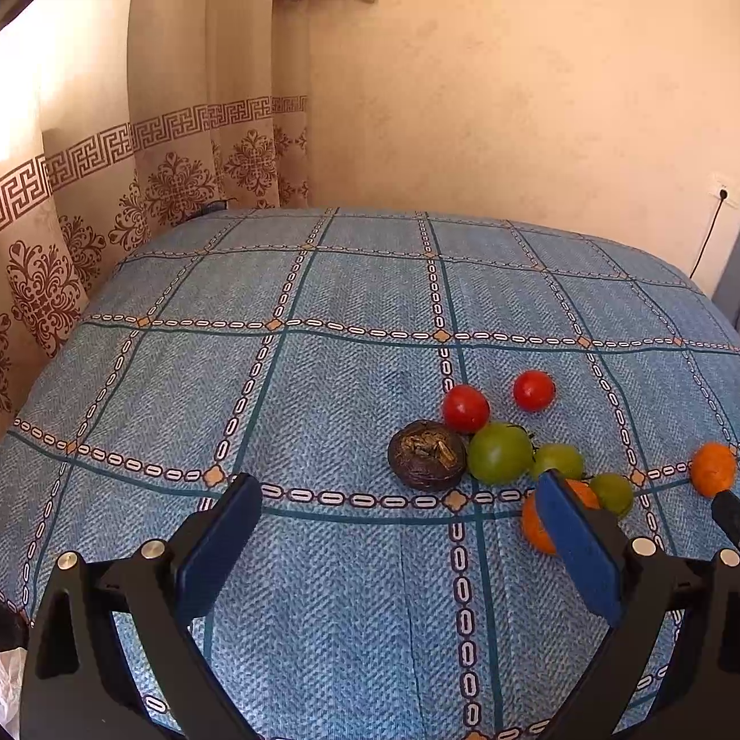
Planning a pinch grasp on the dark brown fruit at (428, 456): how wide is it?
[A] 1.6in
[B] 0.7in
A

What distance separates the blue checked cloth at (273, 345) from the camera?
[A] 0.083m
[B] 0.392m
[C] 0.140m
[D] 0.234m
D

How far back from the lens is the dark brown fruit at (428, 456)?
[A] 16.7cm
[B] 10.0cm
A

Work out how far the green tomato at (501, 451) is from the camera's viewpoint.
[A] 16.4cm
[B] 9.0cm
A

